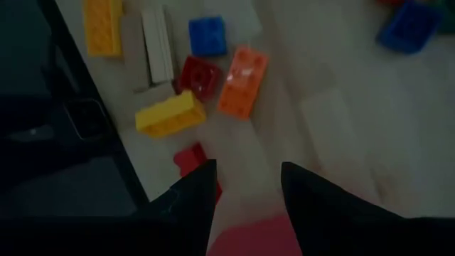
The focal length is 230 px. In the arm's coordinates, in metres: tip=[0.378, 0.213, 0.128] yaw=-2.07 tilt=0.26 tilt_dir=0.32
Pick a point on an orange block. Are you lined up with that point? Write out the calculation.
Orange block: at (243, 81)
Spot straight below the gripper: (265, 124)
Error right in the picture ~ -0.021 m
Error up in the picture ~ 0.043 m
Picture right, in the arm's axes = (cos(yaw), sin(yaw)) = (cos(-2.07), sin(-2.07)) = (-0.479, -0.878)
Picture up, in the arm's axes = (-sin(yaw), cos(yaw)) = (0.878, -0.479)
Move = error right * picture right + error up * picture up = -0.021 * (-0.479, -0.878) + 0.043 * (0.878, -0.479) = (0.048, -0.002) m
Target = tip + move = (0.378, 0.213) + (0.048, -0.002) = (0.426, 0.211) m
Distance to move = sqrt(0.048**2 + (-0.002)**2) = 0.048 m
Lined up (within 0.02 m)? 0.048 >= 0.02, so no
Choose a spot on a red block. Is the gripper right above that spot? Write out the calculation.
Red block: at (192, 158)
Spot straight below the gripper: (265, 124)
Error right in the picture ~ -0.069 m
Error up in the picture ~ -0.032 m
Picture right, in the arm's axes = (cos(yaw), sin(yaw)) = (cos(-2.07), sin(-2.07)) = (-0.479, -0.878)
Picture up, in the arm's axes = (-sin(yaw), cos(yaw)) = (0.878, -0.479)
Move = error right * picture right + error up * picture up = -0.069 * (-0.479, -0.878) + (-0.032) * (0.878, -0.479) = (0.005, 0.076) m
Target = tip + move = (0.378, 0.213) + (0.005, 0.076) = (0.383, 0.289) m
Distance to move = sqrt(0.005**2 + 0.076**2) = 0.076 m
Lined up (within 0.02 m)? 0.076 >= 0.02, so no
